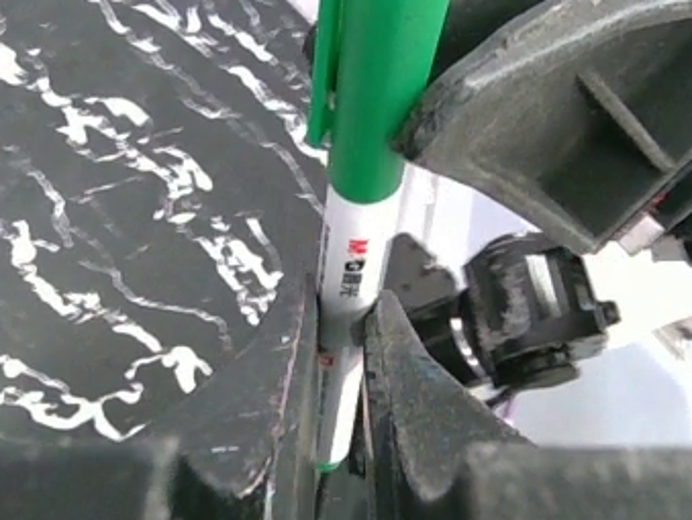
foreground pick, pixel (x=662, y=408) vs pixel (x=62, y=351): pixel (x=62, y=351)
depth of pixel (x=105, y=435): 14.5 in
far object pixel (x=154, y=251) vs pixel (x=286, y=141): pixel (x=286, y=141)
pixel (x=550, y=323) depth estimate: 17.5 in
lens-to-pixel (x=96, y=76) distance: 17.6 in
measured distance pixel (x=62, y=351) to pixel (x=105, y=435): 1.7 in
